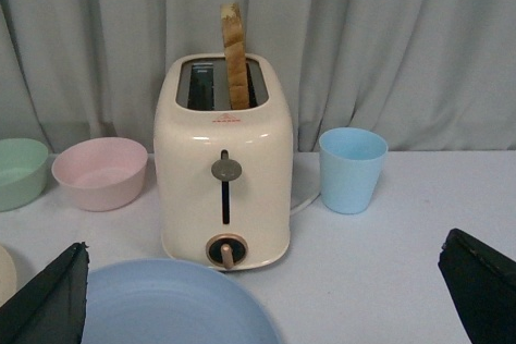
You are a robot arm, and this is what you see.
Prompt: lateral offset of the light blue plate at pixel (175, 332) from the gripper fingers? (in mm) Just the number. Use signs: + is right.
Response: -40

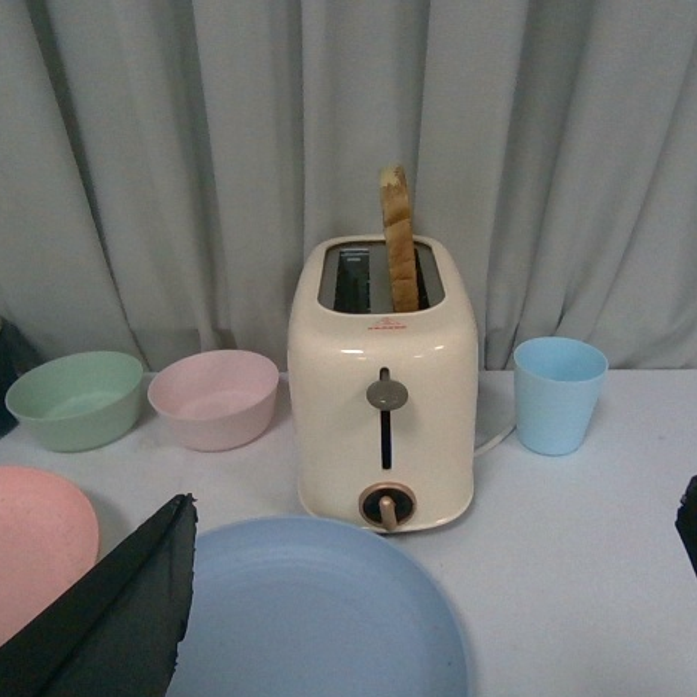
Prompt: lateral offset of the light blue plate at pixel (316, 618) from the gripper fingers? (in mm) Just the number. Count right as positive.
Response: -40

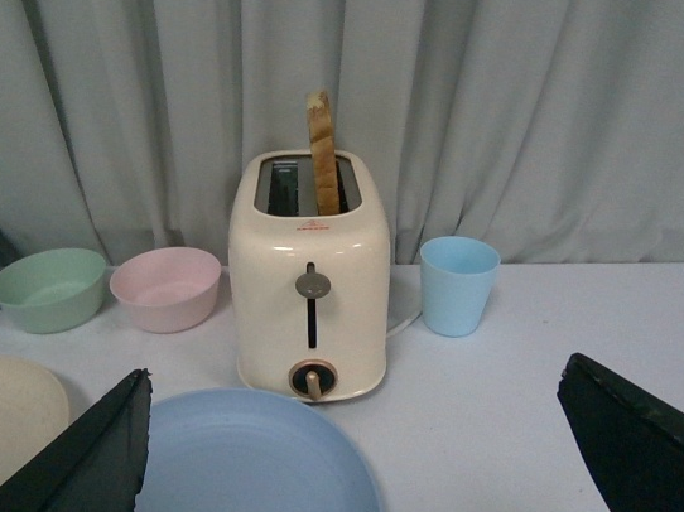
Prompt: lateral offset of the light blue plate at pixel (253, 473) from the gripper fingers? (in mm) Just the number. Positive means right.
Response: -40

